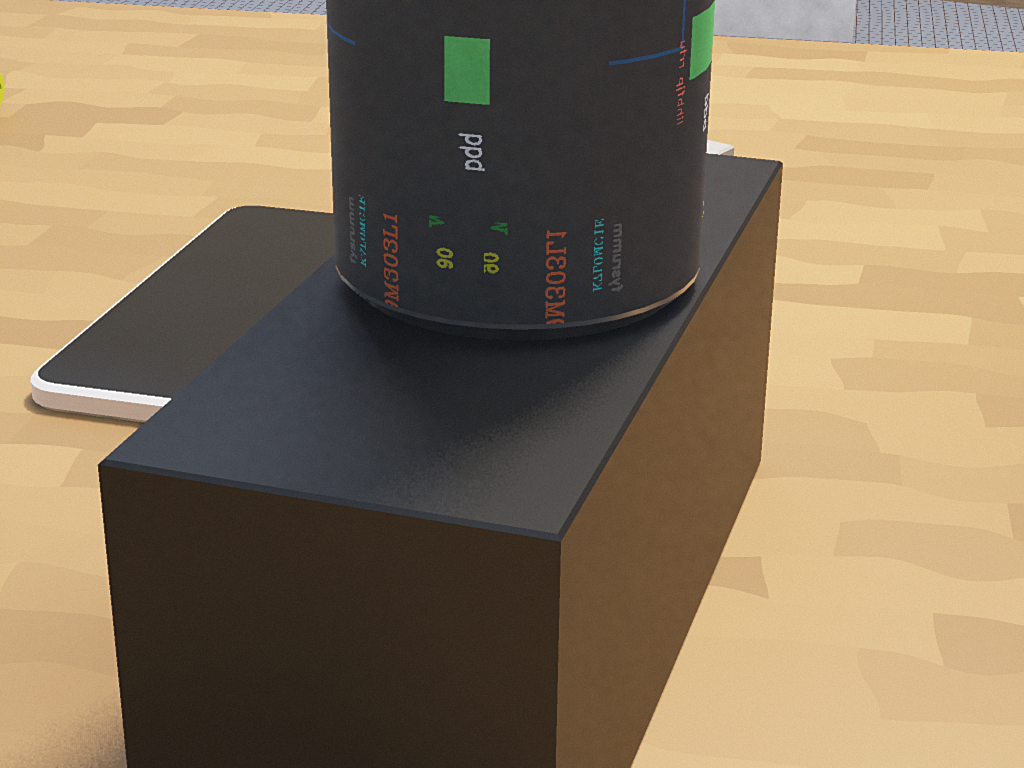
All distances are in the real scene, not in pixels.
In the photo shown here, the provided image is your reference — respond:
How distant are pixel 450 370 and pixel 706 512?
0.316ft

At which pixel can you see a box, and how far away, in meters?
[438, 524], 0.288 meters

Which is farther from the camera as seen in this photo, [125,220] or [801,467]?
[125,220]

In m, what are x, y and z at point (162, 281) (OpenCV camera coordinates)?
(-0.108, -0.032, 0.571)

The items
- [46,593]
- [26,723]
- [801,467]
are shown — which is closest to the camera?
[26,723]

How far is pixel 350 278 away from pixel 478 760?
10.2 cm

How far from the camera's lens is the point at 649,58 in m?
0.329

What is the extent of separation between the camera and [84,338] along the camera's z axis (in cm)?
53.1

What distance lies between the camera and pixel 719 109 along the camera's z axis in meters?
0.769

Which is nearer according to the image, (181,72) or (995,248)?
(995,248)

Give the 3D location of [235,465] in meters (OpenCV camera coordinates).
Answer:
(-0.045, 0.013, 0.302)

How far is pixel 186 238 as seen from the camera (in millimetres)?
628

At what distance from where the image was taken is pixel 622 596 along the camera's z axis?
1.092 ft

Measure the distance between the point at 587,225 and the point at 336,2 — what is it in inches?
2.43

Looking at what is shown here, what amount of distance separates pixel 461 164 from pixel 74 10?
632 millimetres

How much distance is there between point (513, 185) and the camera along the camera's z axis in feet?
1.086

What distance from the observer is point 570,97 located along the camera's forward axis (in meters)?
0.325

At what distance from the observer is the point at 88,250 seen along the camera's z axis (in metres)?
0.617
